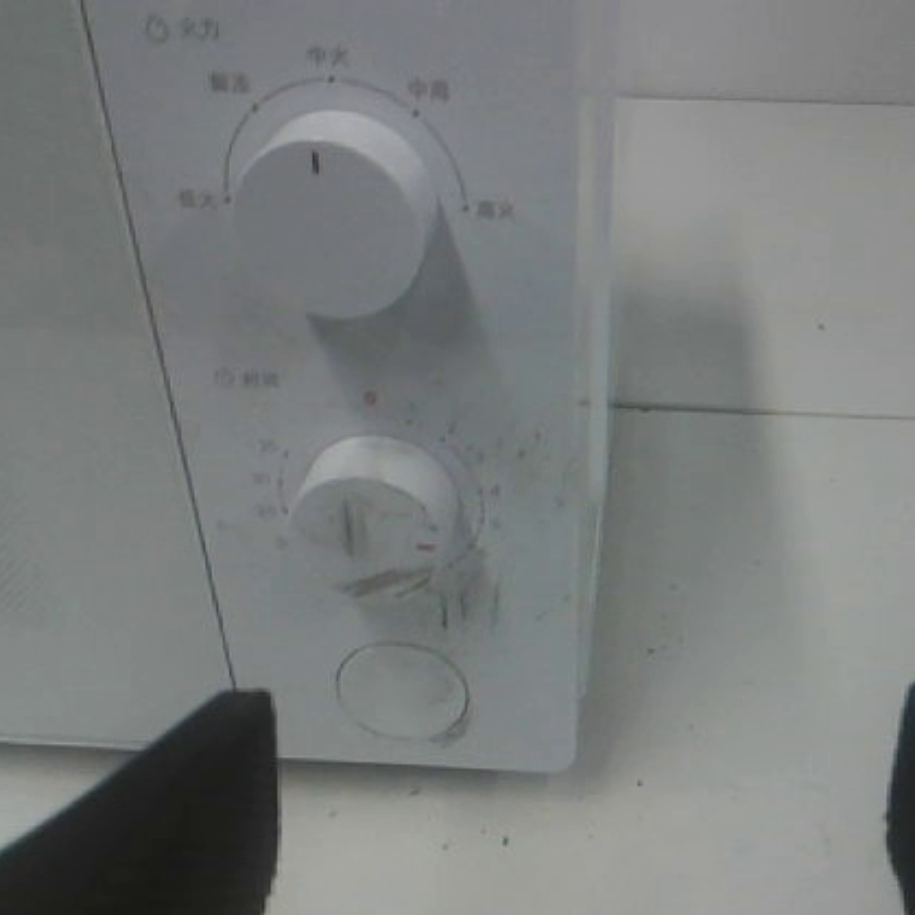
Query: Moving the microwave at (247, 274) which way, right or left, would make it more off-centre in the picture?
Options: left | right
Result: left
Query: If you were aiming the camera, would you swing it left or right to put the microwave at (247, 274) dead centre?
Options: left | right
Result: left
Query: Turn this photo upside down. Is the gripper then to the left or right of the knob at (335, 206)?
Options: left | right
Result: left
